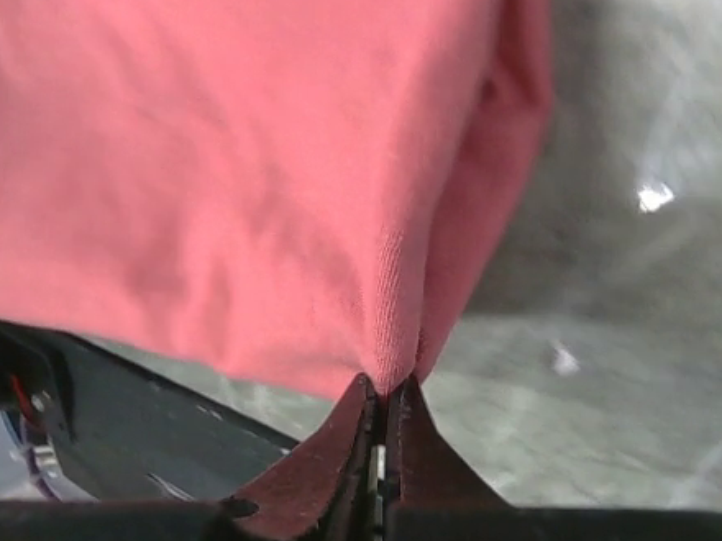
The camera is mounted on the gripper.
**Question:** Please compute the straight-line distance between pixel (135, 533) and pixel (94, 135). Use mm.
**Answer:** Roughly 262 millimetres.

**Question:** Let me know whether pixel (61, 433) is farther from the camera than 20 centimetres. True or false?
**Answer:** True

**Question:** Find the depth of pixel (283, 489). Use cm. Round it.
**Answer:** Depth: 8 centimetres.

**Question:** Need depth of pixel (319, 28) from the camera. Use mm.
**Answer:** It's about 195 millimetres away.

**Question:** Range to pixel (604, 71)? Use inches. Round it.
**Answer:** Pixel (604, 71) sits about 6 inches away.

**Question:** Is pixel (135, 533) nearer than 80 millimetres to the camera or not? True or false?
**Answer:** True

